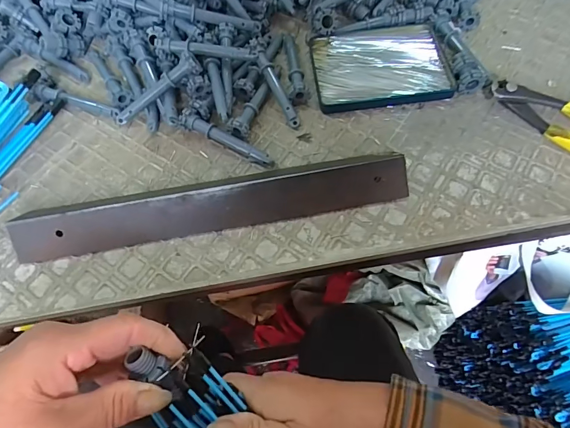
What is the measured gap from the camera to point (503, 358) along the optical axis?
2.226 ft

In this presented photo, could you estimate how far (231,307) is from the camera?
1.040 metres

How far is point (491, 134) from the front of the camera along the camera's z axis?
0.342 m

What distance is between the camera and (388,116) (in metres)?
0.358

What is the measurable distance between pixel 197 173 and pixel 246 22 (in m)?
0.162

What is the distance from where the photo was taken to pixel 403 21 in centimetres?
39.5

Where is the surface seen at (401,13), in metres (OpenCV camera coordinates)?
(0.119, -0.205, 0.393)

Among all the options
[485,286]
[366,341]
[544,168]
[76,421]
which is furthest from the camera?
[485,286]

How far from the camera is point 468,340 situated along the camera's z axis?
0.783 m

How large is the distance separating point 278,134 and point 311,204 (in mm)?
84

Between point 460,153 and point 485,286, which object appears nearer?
point 460,153

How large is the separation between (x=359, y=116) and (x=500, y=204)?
0.143m

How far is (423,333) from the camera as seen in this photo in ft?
2.693

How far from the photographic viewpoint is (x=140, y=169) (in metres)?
0.346

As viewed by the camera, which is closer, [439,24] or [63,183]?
[63,183]

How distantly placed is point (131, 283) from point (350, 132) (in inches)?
8.97

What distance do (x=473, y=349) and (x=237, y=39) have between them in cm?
73.4

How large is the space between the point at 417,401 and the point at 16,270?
315mm

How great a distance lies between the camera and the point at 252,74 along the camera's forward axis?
0.377m

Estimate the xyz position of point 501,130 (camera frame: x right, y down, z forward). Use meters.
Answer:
(0.193, -0.075, 0.343)

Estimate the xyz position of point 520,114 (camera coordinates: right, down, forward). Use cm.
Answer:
(21.3, -9.0, 34.7)

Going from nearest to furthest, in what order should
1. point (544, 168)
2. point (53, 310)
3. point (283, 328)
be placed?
point (53, 310) → point (544, 168) → point (283, 328)
